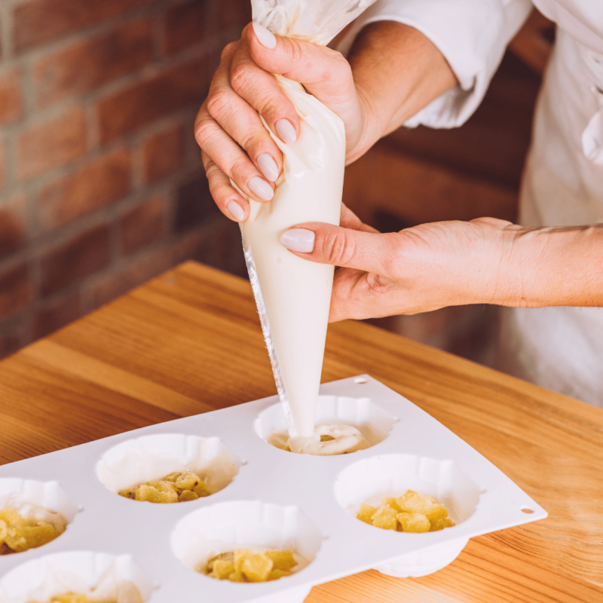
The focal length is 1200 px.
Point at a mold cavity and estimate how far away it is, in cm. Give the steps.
Pixel: (245, 532)
Edge pixels: (171, 537), (319, 531)
Apparent size = √((319 - 171)² + (537 - 531)²) = 148 px
True size ≈ 7.0 cm
Distance from the camera = focal length · true size / apparent size = 1200 · 7.0 / 148 = 56.8 cm
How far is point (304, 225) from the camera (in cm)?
58.7
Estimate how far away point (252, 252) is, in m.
0.607
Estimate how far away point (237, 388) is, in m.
0.699
